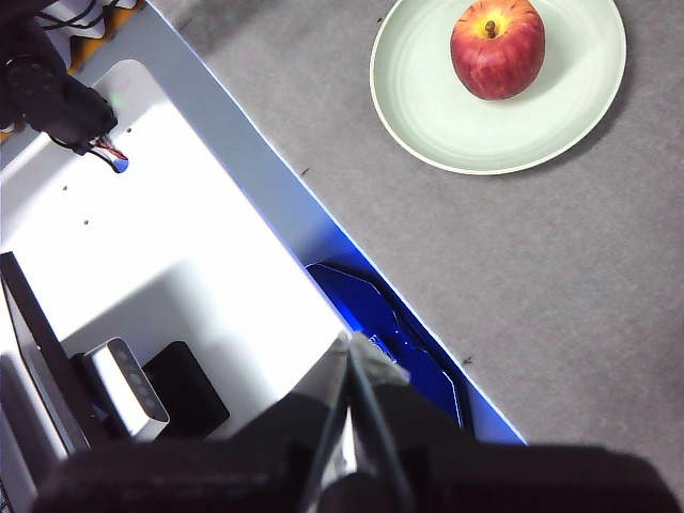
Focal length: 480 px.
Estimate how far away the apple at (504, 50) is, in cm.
34.2
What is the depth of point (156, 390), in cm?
43.4
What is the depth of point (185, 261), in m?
0.458
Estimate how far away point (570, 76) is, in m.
0.397
